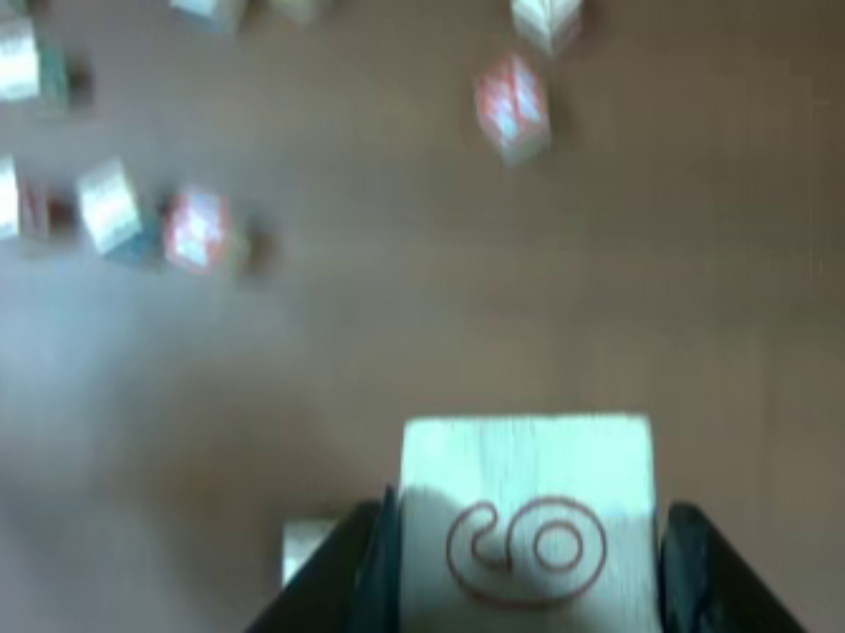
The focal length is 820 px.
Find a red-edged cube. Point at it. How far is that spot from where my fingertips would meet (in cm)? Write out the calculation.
Where the fingertips would meet: pixel (530, 542), depth ~ 9.5 cm
Red-edged cube: pixel (515, 114), depth ~ 44.8 cm
Ahead = object depth - fingertip depth = 44.8 - 9.5 = 35.3 cm
Right of the fingertips ~ -0.9 cm
Down from the fingertips ~ -10.4 cm
Distance = sqrt(ahead**2 + right**2 + down**2) = sqrt(35.3**2 + (-0.9)**2 + (-10.4)**2) = 36.8 cm
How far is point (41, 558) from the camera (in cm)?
44.1
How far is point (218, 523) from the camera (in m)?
0.44
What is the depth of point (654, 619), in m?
0.09
